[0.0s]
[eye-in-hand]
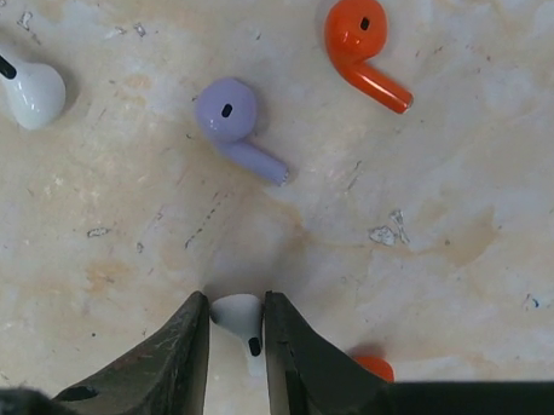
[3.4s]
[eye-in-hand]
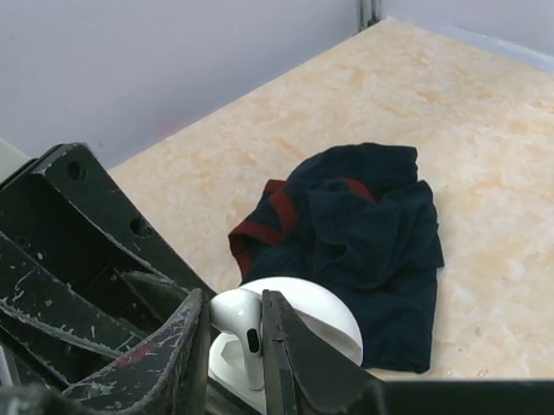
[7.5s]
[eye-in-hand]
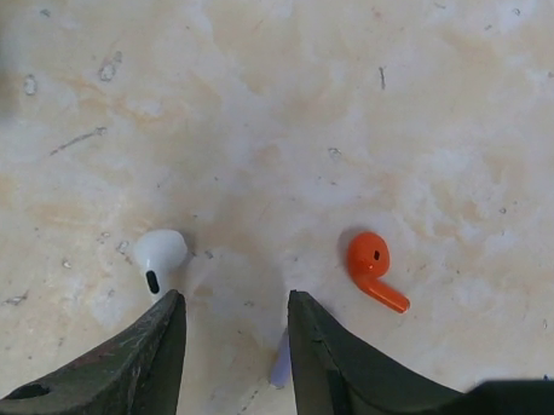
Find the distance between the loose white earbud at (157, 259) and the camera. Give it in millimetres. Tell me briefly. That's 155 mm.
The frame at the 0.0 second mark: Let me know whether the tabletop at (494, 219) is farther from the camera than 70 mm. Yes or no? Yes
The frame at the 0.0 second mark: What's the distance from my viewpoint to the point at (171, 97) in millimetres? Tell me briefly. It's 127 mm away.
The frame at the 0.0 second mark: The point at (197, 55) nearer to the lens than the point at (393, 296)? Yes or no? Yes
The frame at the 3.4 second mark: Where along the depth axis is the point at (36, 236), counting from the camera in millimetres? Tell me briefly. It's about 175 mm away.
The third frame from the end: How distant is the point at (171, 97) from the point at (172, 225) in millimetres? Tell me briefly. Straight line: 37 mm.
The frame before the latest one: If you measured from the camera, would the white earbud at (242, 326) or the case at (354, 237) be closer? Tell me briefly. That would be the white earbud.
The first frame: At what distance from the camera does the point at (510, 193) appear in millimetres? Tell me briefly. About 144 mm from the camera.
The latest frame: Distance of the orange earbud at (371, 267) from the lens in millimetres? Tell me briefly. About 158 mm from the camera.
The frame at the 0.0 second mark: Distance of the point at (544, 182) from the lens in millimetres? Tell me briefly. The depth is 144 mm.
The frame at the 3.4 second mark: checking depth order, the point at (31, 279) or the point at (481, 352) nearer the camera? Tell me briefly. The point at (31, 279), by the look of it.
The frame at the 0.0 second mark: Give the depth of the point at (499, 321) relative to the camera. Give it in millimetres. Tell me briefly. It's 160 mm away.
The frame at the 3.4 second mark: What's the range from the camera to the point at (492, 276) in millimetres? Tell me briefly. Close to 439 mm.
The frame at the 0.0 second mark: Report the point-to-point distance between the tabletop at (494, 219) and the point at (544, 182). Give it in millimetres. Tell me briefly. About 18 mm, straight-line.
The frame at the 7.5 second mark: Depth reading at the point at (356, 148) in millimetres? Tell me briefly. Maybe 167 mm.
